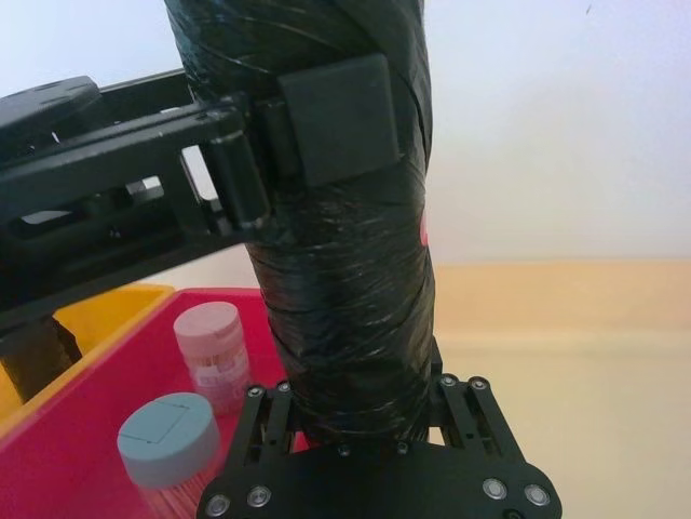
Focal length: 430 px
Find the depth of the garbage bag at x=346, y=293. A rough figure will do. Reply in plain English. Somewhere near 10 cm.
What's the depth of pixel x=639, y=450 in this frame? A rough figure will do. Reply in plain English. That's 29 cm.
Please tell me the depth of pixel x=667, y=322 as seen from the camera. A rough figure will do. Reply in plain English. I'd say 38 cm.
Given pixel x=184, y=328 and pixel x=585, y=345, return the one closer to the camera. Reply in plain English. Looks like pixel x=184, y=328.
